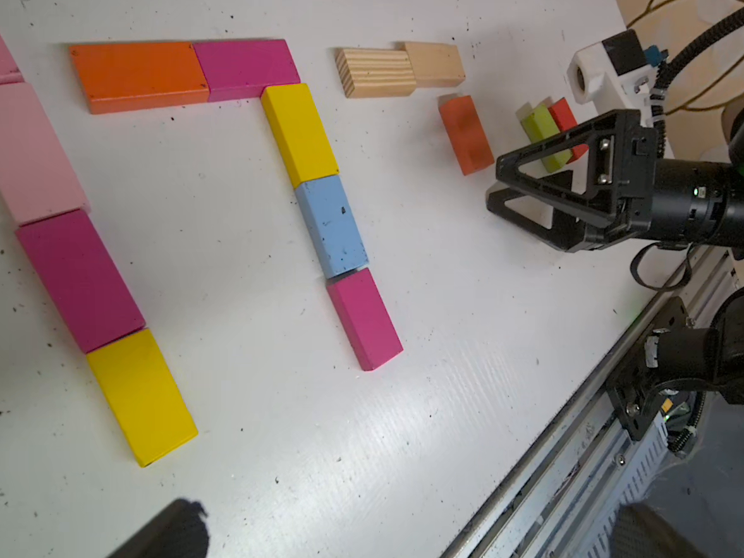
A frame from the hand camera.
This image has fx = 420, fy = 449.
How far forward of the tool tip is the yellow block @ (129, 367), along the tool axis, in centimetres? Something like 10.4 cm.
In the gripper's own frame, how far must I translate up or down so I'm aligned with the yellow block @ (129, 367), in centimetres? Move 3.9 cm down.
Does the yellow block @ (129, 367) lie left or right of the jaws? Left, judging by the image.
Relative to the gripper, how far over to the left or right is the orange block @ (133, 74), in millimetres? It comes to 150 mm to the left.
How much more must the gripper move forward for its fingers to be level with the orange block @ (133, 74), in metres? Estimated 0.189 m.
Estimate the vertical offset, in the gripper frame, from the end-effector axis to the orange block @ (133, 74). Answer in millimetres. It's 79 mm up in the gripper's frame.
